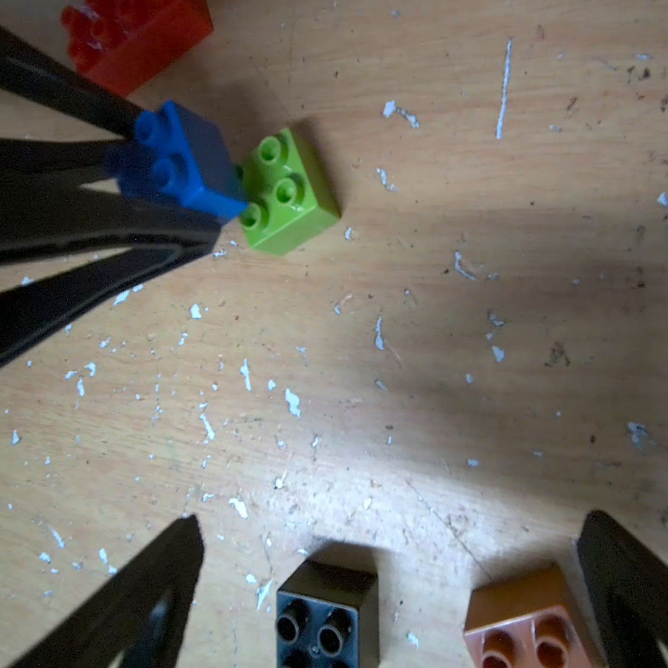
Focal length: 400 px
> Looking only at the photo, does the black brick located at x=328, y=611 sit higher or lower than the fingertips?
lower
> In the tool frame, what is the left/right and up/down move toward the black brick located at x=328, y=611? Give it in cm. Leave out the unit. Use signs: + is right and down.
[-1.7, 5.5]
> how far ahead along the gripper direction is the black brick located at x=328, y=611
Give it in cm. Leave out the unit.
1.4
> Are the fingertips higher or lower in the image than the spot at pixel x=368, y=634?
higher
